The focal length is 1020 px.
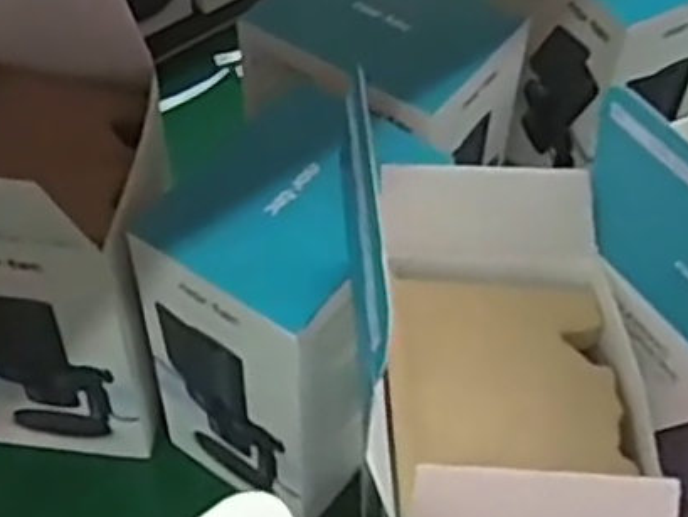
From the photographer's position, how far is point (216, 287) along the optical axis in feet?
1.704

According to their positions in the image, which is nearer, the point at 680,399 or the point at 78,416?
the point at 680,399

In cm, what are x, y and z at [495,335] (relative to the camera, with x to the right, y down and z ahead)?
(7.4, 3.8, 50.8)

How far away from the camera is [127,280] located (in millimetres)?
565

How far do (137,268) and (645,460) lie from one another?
276 mm

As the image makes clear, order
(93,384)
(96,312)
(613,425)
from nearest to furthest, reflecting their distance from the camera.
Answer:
(613,425) < (96,312) < (93,384)

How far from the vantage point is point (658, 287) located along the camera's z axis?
482 mm

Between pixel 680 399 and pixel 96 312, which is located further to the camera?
pixel 96 312

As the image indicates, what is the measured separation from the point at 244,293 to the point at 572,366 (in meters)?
0.165

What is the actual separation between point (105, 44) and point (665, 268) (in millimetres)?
336

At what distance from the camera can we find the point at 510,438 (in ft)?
1.593

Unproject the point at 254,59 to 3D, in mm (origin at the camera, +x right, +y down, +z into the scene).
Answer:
(-58, -129, 653)

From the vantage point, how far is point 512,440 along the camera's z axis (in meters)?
0.485

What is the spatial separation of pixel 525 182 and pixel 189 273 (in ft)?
0.578

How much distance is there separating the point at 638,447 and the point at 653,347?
6.0 centimetres

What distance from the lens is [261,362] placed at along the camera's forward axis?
1.777 feet

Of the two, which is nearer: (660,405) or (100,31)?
(660,405)

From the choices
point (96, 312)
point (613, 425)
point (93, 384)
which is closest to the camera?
point (613, 425)

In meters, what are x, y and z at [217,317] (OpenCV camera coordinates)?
(-0.066, 0.031, 0.533)

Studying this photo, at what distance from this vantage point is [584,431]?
1.594 ft

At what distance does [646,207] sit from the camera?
1.461ft

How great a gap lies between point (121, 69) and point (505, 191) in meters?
0.254

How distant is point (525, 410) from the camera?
49.3 cm
